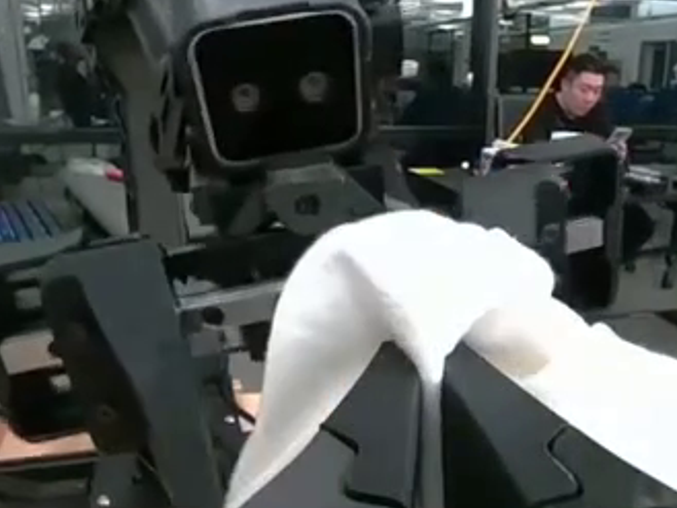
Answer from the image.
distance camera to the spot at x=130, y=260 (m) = 0.17
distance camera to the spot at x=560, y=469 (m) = 0.06
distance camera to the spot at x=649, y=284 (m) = 3.67
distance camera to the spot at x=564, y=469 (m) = 0.06
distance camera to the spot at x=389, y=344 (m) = 0.10
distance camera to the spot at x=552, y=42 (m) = 3.60
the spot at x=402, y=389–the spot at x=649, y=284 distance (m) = 3.99
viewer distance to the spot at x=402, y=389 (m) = 0.09
